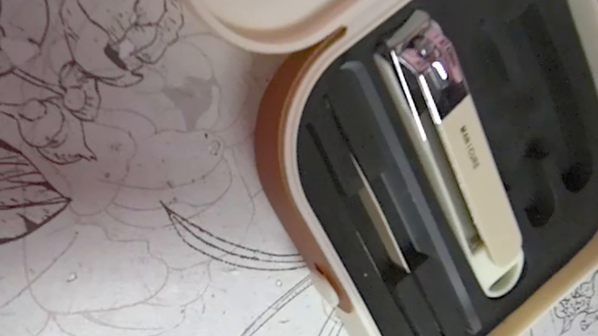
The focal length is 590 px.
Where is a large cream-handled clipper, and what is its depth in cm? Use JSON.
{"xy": [416, 55], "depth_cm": 15.7}
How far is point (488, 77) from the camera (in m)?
0.17
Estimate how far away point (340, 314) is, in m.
0.18
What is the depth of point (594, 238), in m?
0.20
